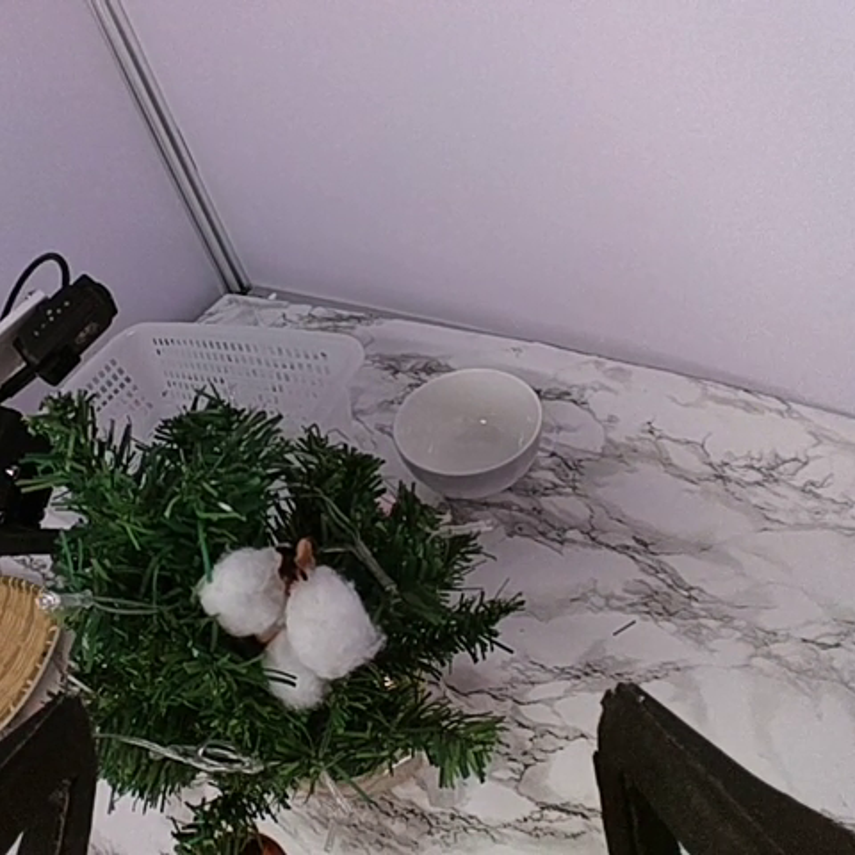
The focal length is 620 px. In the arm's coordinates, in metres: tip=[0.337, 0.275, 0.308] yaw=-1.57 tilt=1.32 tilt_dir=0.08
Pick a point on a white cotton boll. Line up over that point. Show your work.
White cotton boll: pixel (333, 636)
Spot straight below the gripper: below the image
Offset right in the image: about -0.021 m
Offset up in the image: about 0.052 m
Image right, in the arm's axes = (cos(yaw), sin(yaw)) = (cos(-1.57), sin(-1.57)) = (0.001, -1.000)
Image up, in the arm's axes = (-sin(yaw), cos(yaw)) = (1.000, 0.001)
Move = offset right * image right + offset up * image up = -0.021 * (0.001, -1.000) + 0.052 * (1.000, 0.001) = (0.052, 0.021) m
Target = tip + move = (0.337, 0.275) + (0.052, 0.021) = (0.389, 0.296) m
Length of the move = sqrt(0.052^2 + 0.021^2) = 0.056 m
Lined up before the move (within 0.02 m)? 0.056 >= 0.02, so no
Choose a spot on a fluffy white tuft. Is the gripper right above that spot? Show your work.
Fluffy white tuft: pixel (307, 693)
Spot straight below the gripper: below the image
Offset right in the image: about -0.036 m
Offset up in the image: about 0.044 m
Image right, in the arm's axes = (cos(yaw), sin(yaw)) = (cos(-1.57), sin(-1.57)) = (0.001, -1.000)
Image up, in the arm's axes = (-sin(yaw), cos(yaw)) = (1.000, 0.001)
Move = offset right * image right + offset up * image up = -0.036 * (0.001, -1.000) + 0.044 * (1.000, 0.001) = (0.044, 0.036) m
Target = tip + move = (0.337, 0.275) + (0.044, 0.036) = (0.381, 0.311) m
Length of the move = sqrt(0.044^2 + 0.036^2) = 0.057 m
Lined up (within 0.02 m)? 0.057 >= 0.02, so no
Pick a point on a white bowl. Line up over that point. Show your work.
White bowl: pixel (469, 428)
Spot straight below the gripper: below the image
Offset right in the image: about 0.030 m
Offset up in the image: about 0.346 m
Image right, in the arm's axes = (cos(yaw), sin(yaw)) = (cos(-1.57), sin(-1.57)) = (0.001, -1.000)
Image up, in the arm's axes = (-sin(yaw), cos(yaw)) = (1.000, 0.001)
Move = offset right * image right + offset up * image up = 0.030 * (0.001, -1.000) + 0.346 * (1.000, 0.001) = (0.346, -0.030) m
Target = tip + move = (0.337, 0.275) + (0.346, -0.030) = (0.683, 0.245) m
Length of the move = sqrt(0.346^2 + (-0.030)^2) = 0.347 m
Lined up before the move (within 0.02 m)? 0.347 >= 0.02, so no
